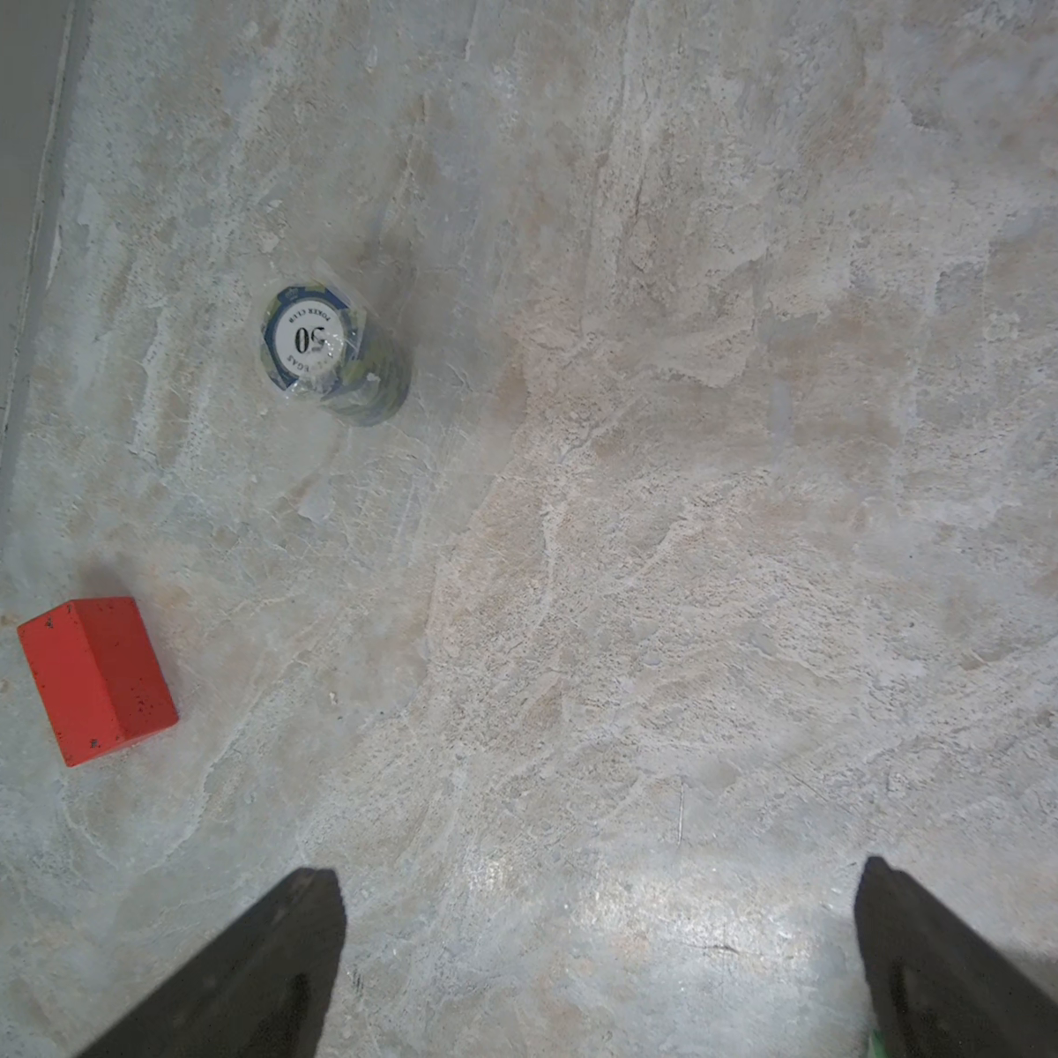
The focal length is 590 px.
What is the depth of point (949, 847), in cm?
23.4
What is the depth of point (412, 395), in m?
0.252
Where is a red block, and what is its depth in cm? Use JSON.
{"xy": [97, 676], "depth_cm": 23.3}
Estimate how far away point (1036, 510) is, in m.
0.232
